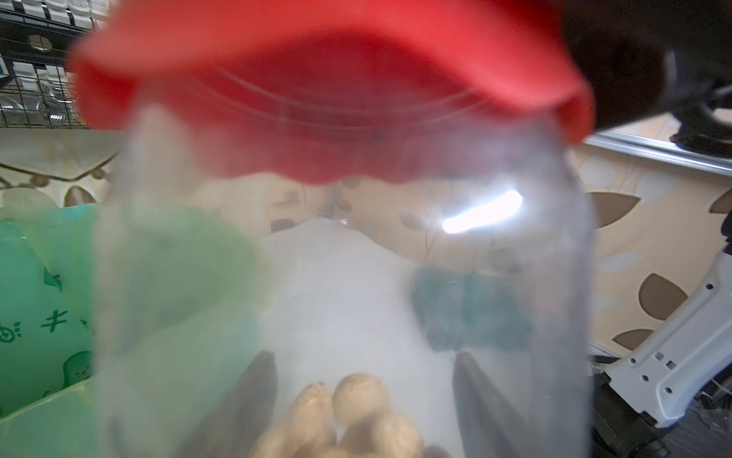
Q: Let me know the depth of the spot at (666, 195).
A: approx. 0.477 meters
Q: Say whether the spot at (96, 233) sits closer to the lens than the spot at (662, 266) does. (Y/N)
A: Y
Q: The spot at (583, 164) vs the spot at (444, 382): is the first one nearer the camera? (Y/N)
A: N
